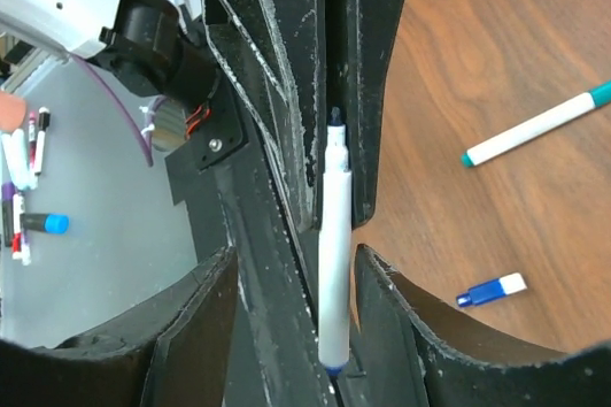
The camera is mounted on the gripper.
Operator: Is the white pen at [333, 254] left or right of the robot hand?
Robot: right
